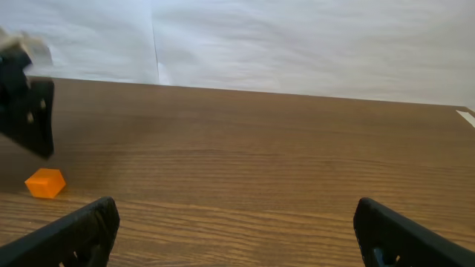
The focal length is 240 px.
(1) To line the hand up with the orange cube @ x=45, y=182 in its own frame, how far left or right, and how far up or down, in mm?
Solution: 240 mm to the left; 119 mm down
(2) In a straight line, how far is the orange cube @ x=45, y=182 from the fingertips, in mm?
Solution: roughly 312 mm
